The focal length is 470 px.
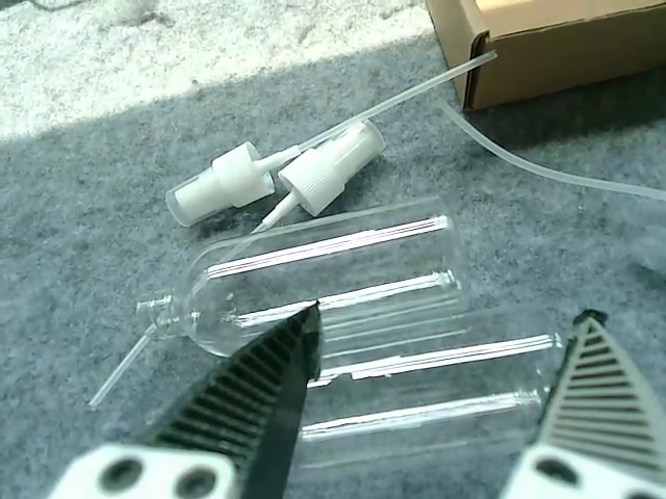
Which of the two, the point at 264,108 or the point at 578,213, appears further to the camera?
the point at 264,108

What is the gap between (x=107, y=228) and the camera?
21.0 centimetres

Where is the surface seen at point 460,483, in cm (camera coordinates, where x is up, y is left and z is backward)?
(-7.7, -4.2, -15.3)

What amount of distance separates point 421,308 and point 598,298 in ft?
0.200

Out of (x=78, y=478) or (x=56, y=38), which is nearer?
(x=78, y=478)

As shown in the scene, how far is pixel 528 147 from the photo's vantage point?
0.623ft

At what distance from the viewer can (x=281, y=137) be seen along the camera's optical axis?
0.693 feet

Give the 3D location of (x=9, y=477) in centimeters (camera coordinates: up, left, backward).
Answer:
(-8.8, 12.3, -17.8)

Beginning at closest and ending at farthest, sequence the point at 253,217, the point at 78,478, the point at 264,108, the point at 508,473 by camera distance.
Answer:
1. the point at 78,478
2. the point at 508,473
3. the point at 253,217
4. the point at 264,108

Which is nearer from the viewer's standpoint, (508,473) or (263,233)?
(508,473)

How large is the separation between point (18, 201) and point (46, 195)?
0.015 metres

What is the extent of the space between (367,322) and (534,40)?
11.5 cm

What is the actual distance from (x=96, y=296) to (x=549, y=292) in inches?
7.08

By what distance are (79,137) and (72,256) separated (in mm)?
63

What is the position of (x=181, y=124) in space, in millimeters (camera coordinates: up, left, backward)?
(59, 71, -223)

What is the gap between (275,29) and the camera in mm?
234

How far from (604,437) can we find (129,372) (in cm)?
16.3

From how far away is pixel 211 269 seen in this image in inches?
7.57

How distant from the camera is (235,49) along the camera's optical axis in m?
0.234

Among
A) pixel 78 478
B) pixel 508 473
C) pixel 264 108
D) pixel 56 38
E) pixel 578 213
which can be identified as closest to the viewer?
pixel 78 478

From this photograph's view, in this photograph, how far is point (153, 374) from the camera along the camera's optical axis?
18.2 cm

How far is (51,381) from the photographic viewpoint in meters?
0.189

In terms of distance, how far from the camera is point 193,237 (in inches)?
7.90
